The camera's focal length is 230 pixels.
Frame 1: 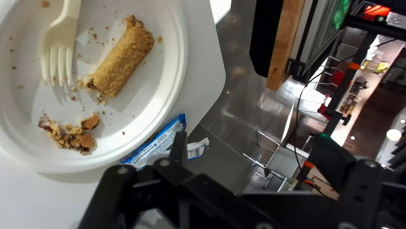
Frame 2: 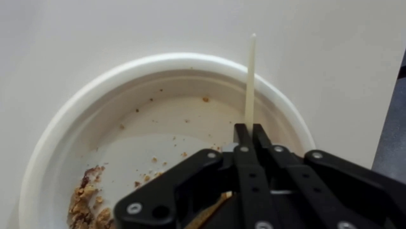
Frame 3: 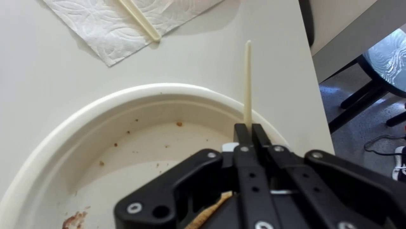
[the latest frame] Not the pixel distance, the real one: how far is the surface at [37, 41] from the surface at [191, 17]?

15.0 cm

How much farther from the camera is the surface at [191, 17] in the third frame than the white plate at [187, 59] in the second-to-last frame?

9.6 cm

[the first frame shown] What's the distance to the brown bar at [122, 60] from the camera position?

23.9 cm

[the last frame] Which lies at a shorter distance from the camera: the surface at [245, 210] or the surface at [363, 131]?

the surface at [245, 210]

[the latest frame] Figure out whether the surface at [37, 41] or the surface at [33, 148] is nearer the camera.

the surface at [33, 148]

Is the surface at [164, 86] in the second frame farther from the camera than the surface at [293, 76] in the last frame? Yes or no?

no

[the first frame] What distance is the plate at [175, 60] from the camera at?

30.6 cm

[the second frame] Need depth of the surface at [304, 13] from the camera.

20.6 cm

